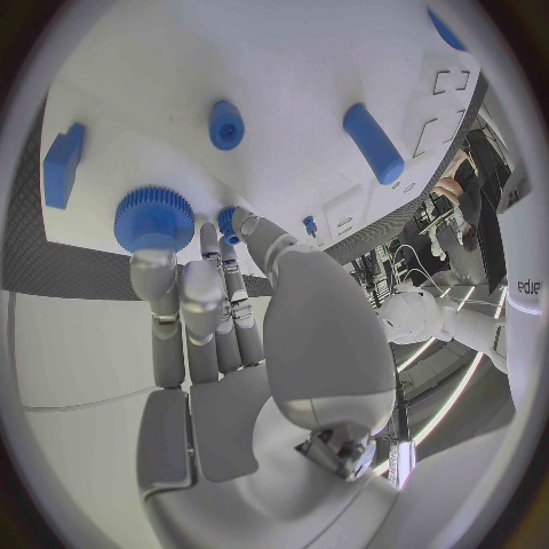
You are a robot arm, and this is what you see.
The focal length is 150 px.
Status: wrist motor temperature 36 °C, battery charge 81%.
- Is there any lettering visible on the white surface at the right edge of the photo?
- Yes, there is some dark lettering on it.
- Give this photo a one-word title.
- Dexterity
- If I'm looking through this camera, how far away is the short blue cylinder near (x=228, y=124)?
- Somewhere near 4.2 cm.
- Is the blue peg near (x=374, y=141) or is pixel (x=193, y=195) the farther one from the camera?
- I think pixel (x=193, y=195).
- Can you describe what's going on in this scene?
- A grey robotic hand reaches toward a white board, with its fingers close to blue toothed gears. Other blue parts, including cylinders and a rectangular block, are spread over the board. Cables, bright strip lights and other equipment can be seen in the background on the right.
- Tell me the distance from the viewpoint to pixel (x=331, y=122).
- About 6.6 cm.
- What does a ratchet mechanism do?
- Allows motion in only one direction
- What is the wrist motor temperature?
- The wrist motor temperature is 36 °C.
